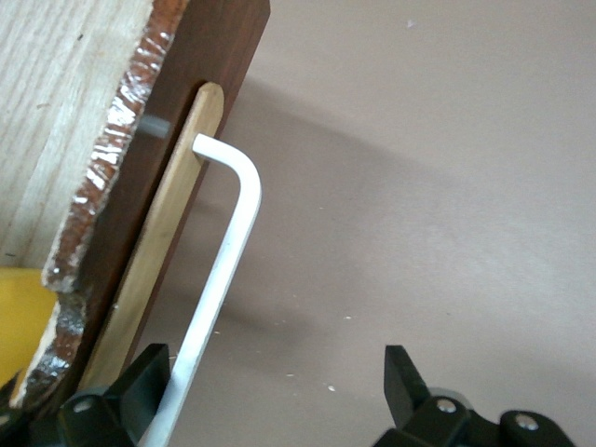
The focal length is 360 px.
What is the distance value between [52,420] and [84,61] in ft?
0.56

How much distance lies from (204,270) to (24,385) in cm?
17.5

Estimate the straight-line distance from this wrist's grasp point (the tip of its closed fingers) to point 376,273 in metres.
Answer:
0.13

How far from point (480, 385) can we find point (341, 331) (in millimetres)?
109

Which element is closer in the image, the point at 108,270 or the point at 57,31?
the point at 108,270

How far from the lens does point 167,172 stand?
132mm

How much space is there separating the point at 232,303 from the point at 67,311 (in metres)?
0.17

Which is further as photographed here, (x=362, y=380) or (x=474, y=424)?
(x=362, y=380)

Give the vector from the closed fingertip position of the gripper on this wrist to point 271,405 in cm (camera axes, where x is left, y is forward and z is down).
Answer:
(1.2, 10.5, 7.1)

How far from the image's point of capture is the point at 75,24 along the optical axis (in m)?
0.19

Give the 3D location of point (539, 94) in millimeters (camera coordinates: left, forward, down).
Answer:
(-184, 276, -103)

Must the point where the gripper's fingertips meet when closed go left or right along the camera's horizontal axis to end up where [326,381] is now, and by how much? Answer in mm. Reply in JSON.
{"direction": "right", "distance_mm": 29}

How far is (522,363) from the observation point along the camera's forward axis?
0.863 feet

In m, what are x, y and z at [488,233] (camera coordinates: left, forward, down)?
(-0.141, 0.271, 0.004)

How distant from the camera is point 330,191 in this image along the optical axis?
0.914 ft

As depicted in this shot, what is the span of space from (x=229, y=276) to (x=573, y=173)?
275mm

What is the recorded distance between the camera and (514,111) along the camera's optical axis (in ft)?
0.91

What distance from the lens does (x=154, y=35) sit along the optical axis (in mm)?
103

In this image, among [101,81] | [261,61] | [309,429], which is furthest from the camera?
[261,61]

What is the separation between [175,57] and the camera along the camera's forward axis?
10.9 centimetres

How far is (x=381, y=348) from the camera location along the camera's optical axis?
269 mm

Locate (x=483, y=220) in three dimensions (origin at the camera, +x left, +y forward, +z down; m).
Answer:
(-0.138, 0.271, -0.006)

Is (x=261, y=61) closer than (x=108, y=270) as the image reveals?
No

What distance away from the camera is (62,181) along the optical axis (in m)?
0.19

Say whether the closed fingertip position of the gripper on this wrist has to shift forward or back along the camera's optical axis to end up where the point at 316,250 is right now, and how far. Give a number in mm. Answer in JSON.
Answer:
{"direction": "forward", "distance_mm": 112}

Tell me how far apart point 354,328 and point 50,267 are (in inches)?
8.39

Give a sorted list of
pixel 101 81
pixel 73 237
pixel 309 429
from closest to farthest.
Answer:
pixel 73 237 < pixel 101 81 < pixel 309 429
